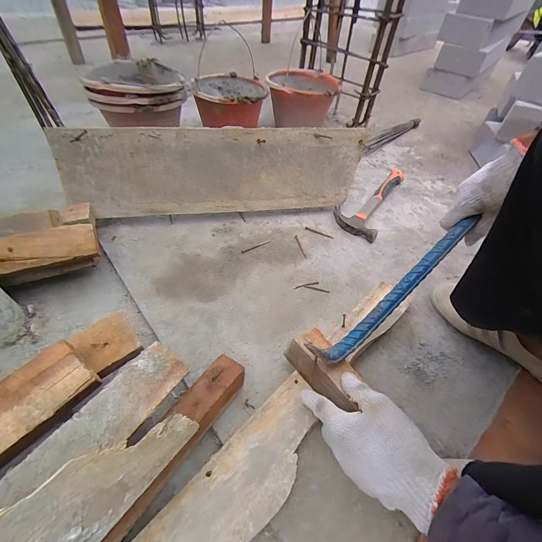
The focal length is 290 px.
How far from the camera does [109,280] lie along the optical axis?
563 millimetres

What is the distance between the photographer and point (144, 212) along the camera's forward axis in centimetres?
63.2

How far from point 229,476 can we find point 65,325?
0.371 meters

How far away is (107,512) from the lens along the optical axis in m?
0.226

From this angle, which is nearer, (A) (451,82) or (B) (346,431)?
(B) (346,431)

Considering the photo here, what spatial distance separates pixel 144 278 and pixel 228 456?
0.349 m

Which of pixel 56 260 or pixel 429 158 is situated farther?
pixel 429 158

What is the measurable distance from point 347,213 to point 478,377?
435 millimetres

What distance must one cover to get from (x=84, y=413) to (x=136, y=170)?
0.477 meters

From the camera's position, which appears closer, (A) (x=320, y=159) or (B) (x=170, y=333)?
(B) (x=170, y=333)

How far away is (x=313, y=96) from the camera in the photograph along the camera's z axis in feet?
2.799

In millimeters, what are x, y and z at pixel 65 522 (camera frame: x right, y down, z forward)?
(-149, 182, 209)

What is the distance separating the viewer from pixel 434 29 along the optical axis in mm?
1770

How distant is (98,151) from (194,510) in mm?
610

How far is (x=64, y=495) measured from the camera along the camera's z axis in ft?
0.682

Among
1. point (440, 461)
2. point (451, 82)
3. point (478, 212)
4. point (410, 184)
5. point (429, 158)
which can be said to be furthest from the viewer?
point (451, 82)

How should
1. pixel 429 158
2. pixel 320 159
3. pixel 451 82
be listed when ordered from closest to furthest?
1. pixel 320 159
2. pixel 429 158
3. pixel 451 82

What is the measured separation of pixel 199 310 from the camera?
0.508 m

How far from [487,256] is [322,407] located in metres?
0.278

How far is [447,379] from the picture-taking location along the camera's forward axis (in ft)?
1.489

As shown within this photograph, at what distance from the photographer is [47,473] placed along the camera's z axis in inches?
10.32

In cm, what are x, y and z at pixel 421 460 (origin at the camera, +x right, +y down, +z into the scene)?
(13.5, 17.0, 26.0)

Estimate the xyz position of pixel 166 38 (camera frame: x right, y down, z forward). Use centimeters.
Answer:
(-68.2, -150.9, 184.1)
